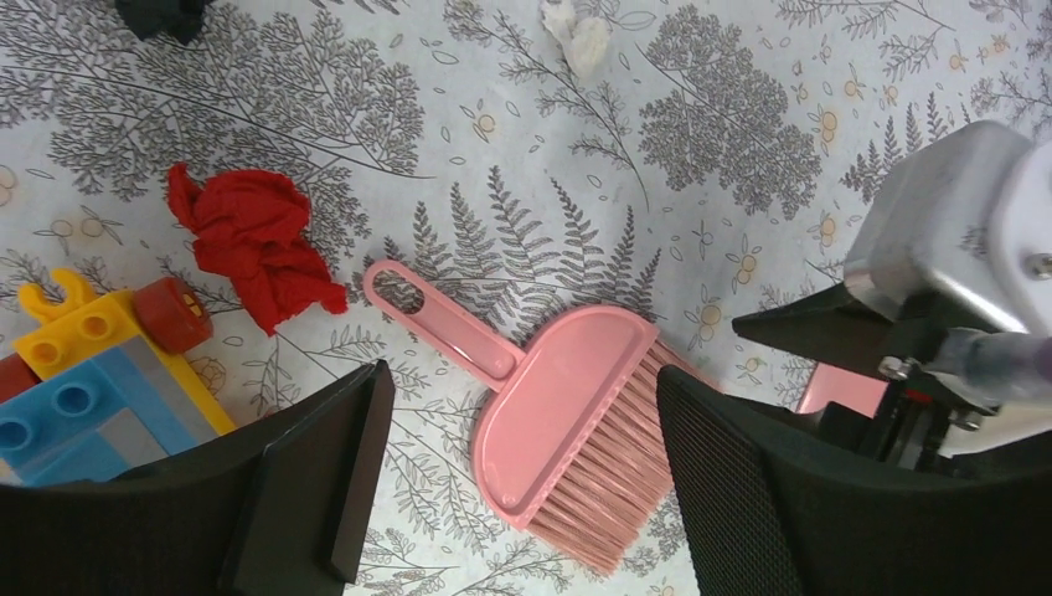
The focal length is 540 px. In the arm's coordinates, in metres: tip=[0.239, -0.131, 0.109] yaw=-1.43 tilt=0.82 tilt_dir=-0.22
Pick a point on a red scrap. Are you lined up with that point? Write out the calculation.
Red scrap: pixel (246, 214)
Going straight down, the gripper lands at: (448, 321)
Offset right in the image ≈ -0.076 m
Offset up in the image ≈ 0.045 m
Image right, in the arm's axes = (cos(yaw), sin(yaw)) = (cos(-1.43), sin(-1.43)) = (0.140, -0.990)
Image up, in the arm's axes = (-sin(yaw), cos(yaw)) = (0.990, 0.140)
Move = offset right * image right + offset up * image up = -0.076 * (0.140, -0.990) + 0.045 * (0.990, 0.140) = (0.034, 0.082) m
Goal = tip + move = (0.239, -0.131) + (0.034, 0.082) = (0.273, -0.049) m
Distance to move = sqrt(0.034^2 + 0.082^2) = 0.089 m
Lined up (within 0.02 m)? 0.089 >= 0.02, so no
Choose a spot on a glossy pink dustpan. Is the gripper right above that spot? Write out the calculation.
Glossy pink dustpan: pixel (557, 381)
Going straight down, the gripper lands at: (448, 321)
Offset right in the image ≈ 0.054 m
Offset up in the image ≈ -0.033 m
Image right, in the arm's axes = (cos(yaw), sin(yaw)) = (cos(-1.43), sin(-1.43)) = (0.140, -0.990)
Image up, in the arm's axes = (-sin(yaw), cos(yaw)) = (0.990, 0.140)
Move = offset right * image right + offset up * image up = 0.054 * (0.140, -0.990) + (-0.033) * (0.990, 0.140) = (-0.025, -0.058) m
Goal = tip + move = (0.239, -0.131) + (-0.025, -0.058) = (0.214, -0.189) m
Distance to move = sqrt((-0.025)^2 + (-0.058)^2) = 0.063 m
Lined up (within 0.02 m)? 0.063 >= 0.02, so no
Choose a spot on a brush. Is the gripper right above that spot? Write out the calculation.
Brush: pixel (567, 446)
Going straight down, the gripper lands at: (448, 321)
Offset right in the image ≈ 0.058 m
Offset up in the image ≈ -0.066 m
Image right, in the arm's axes = (cos(yaw), sin(yaw)) = (cos(-1.43), sin(-1.43)) = (0.140, -0.990)
Image up, in the arm's axes = (-sin(yaw), cos(yaw)) = (0.990, 0.140)
Move = offset right * image right + offset up * image up = 0.058 * (0.140, -0.990) + (-0.066) * (0.990, 0.140) = (-0.057, -0.067) m
Goal = tip + move = (0.239, -0.131) + (-0.057, -0.067) = (0.182, -0.198) m
Distance to move = sqrt((-0.057)^2 + (-0.067)^2) = 0.088 m
Lined up (within 0.02 m)? 0.088 >= 0.02, so no
